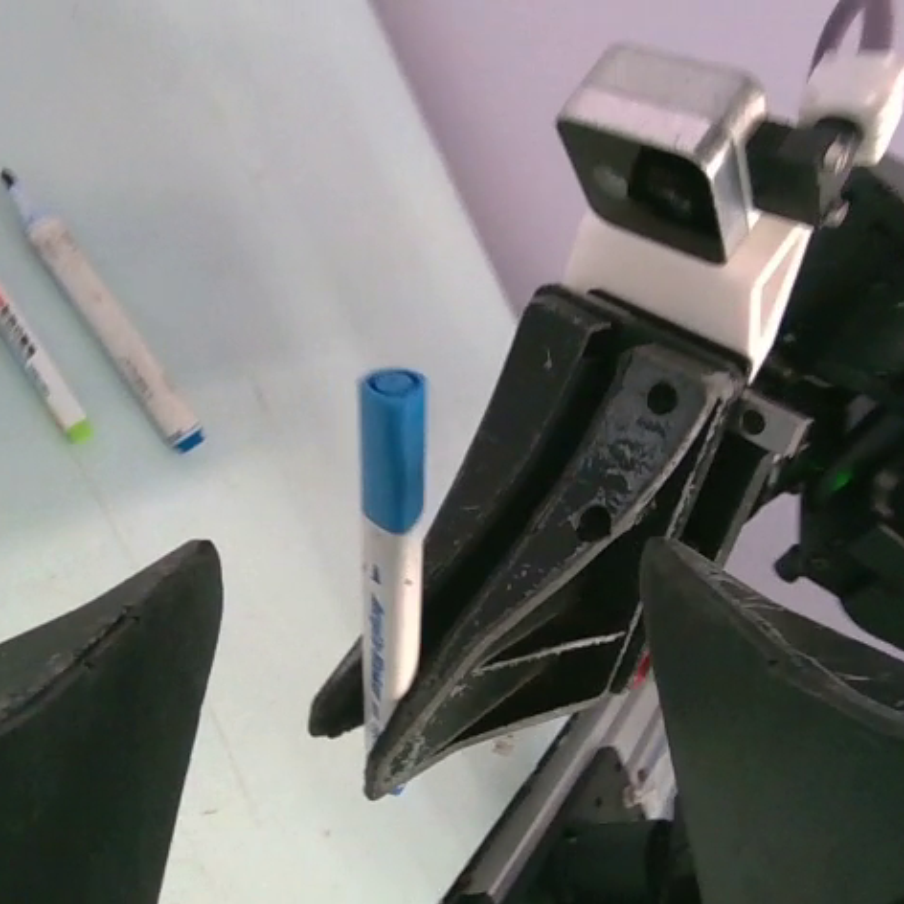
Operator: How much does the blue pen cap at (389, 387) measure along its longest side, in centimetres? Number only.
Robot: 3.1
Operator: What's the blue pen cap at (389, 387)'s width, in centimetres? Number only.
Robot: 1.1
